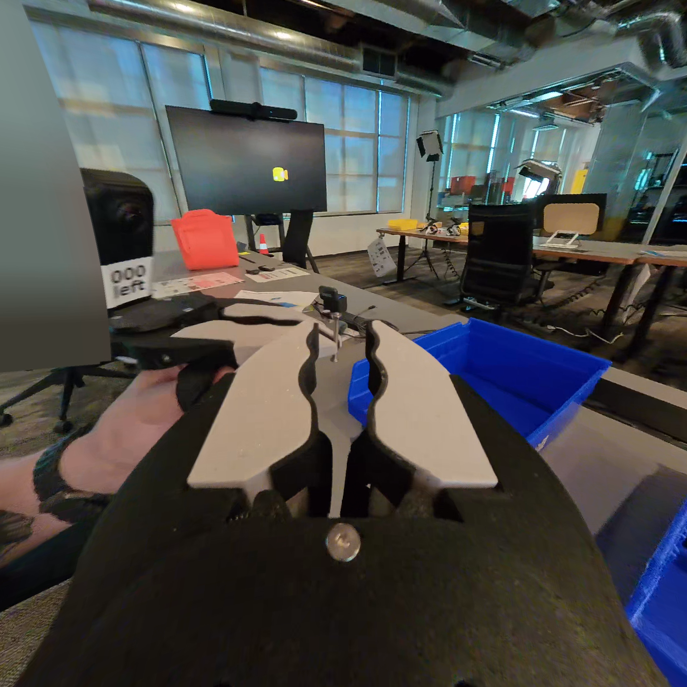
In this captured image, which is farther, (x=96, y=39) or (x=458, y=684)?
(x=96, y=39)

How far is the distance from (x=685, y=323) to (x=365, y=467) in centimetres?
364.9

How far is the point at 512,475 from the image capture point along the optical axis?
6.5 centimetres

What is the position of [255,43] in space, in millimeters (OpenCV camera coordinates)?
(-1040, -3542, 3399)

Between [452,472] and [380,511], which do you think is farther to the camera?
[380,511]

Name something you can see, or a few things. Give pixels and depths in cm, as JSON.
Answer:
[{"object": "orange bag", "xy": [204, 239], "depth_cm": 158.1}]

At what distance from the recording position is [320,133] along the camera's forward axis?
11.320 feet

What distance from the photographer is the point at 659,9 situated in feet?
9.755

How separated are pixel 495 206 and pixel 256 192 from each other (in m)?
2.604

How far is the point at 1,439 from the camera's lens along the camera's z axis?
4.726ft

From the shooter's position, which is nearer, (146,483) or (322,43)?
(146,483)

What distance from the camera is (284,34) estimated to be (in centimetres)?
346.2

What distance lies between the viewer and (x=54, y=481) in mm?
193

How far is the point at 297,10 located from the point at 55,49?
9.043ft

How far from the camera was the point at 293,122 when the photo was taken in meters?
3.264

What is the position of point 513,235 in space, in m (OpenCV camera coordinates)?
(1.087, -0.692, 1.842)

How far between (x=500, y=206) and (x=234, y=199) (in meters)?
2.720

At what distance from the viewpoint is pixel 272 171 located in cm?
333.0
